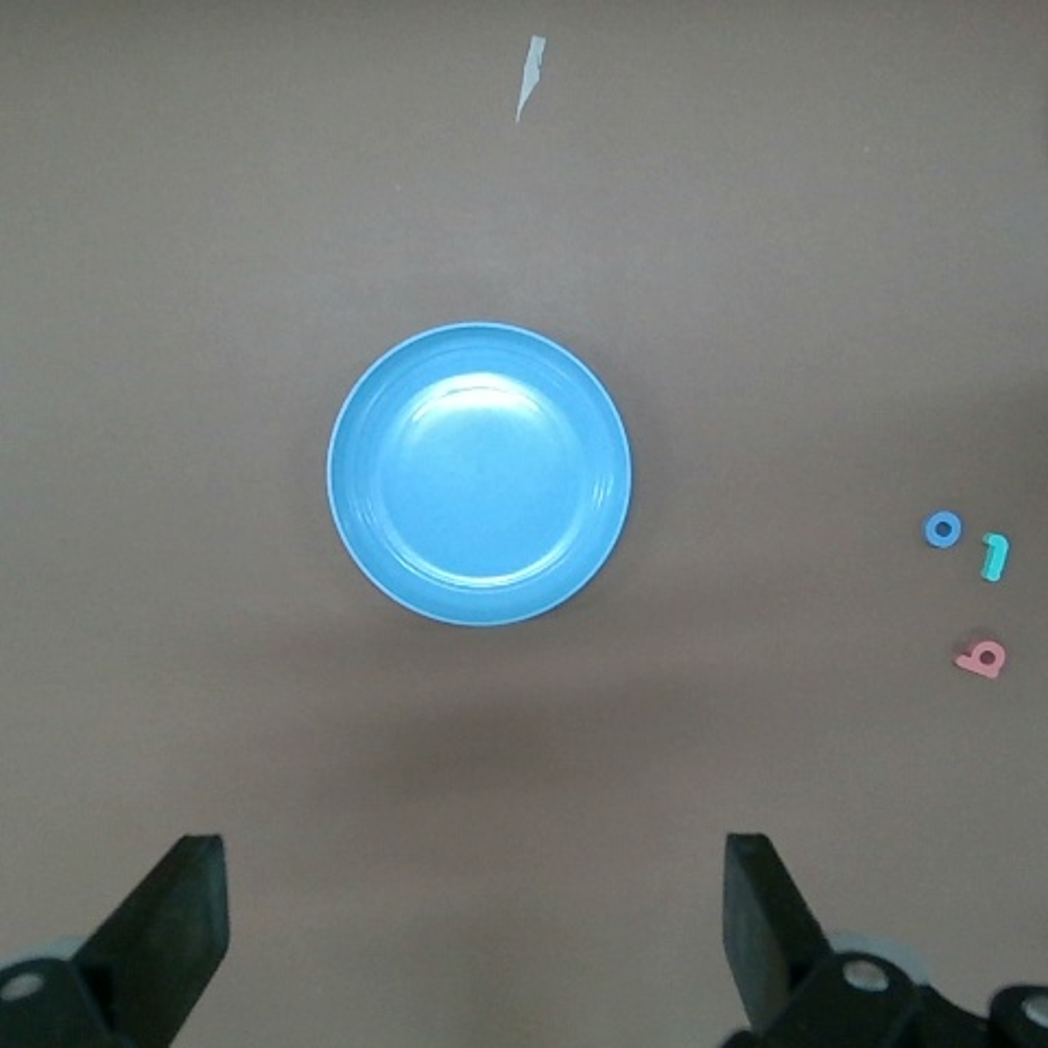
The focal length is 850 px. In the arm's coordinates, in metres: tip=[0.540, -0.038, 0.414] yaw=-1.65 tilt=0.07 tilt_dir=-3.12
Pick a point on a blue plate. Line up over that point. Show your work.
Blue plate: at (481, 470)
Where the gripper would land: (511, 528)
Offset right in the image ≈ -0.020 m
Offset up in the image ≈ 0.039 m
Image right, in the arm's axes = (cos(yaw), sin(yaw)) = (cos(-1.65), sin(-1.65)) = (-0.079, -0.997)
Image up, in the arm's axes = (-sin(yaw), cos(yaw)) = (0.997, -0.079)
Move = offset right · image right + offset up · image up = -0.020 · (-0.079, -0.997) + 0.039 · (0.997, -0.079) = (0.040, 0.017) m
New position = tip + move = (0.540, -0.038) + (0.040, 0.017) = (0.580, -0.021) m
Distance to move = √(0.040² + 0.017²) = 0.043 m
Lined up before moving (within 0.02 m)? 0.043 ≥ 0.02, so no
